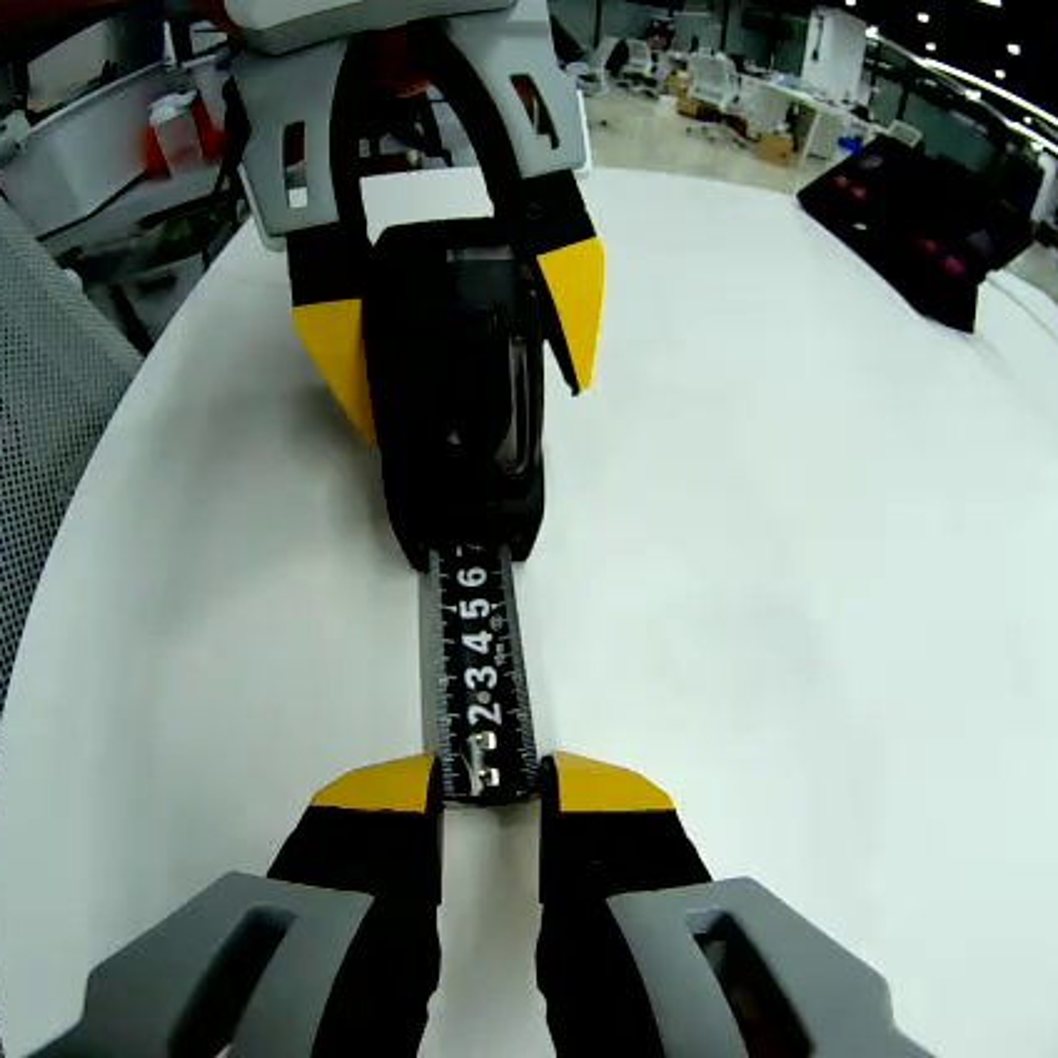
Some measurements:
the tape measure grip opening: 0.9 in.
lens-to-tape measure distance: 5.3 in.
